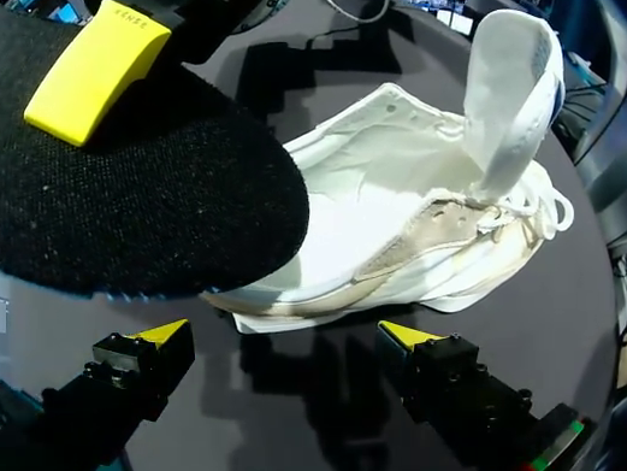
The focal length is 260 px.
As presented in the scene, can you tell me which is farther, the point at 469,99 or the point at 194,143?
the point at 469,99

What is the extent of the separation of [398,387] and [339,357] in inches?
3.42

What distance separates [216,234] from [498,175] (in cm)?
9.1

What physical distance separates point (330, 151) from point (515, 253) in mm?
133

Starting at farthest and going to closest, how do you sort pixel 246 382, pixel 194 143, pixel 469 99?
pixel 246 382
pixel 469 99
pixel 194 143

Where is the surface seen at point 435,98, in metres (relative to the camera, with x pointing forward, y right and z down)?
(0.249, 0.149, -0.163)

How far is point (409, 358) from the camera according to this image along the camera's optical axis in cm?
7.7

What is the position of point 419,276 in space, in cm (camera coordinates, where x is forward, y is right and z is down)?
(10.5, 4.7, 1.8)

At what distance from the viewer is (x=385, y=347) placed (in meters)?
0.099

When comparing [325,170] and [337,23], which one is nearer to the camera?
[325,170]

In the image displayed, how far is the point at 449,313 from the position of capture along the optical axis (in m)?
0.166

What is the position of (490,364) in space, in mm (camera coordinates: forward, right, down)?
(146, 142, 101)

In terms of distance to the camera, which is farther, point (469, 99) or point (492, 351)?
point (492, 351)

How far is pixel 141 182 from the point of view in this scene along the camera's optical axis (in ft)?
0.157

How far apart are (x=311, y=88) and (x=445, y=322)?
27.7 cm

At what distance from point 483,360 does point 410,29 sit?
50.9cm

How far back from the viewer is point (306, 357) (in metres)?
0.165

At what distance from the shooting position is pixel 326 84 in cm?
26.7

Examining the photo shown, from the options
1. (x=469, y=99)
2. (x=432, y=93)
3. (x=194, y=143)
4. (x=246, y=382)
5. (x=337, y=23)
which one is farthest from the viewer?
(x=337, y=23)

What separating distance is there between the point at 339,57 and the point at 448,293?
0.325 m

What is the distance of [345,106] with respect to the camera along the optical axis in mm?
249

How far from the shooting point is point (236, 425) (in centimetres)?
14.6

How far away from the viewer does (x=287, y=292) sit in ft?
0.333
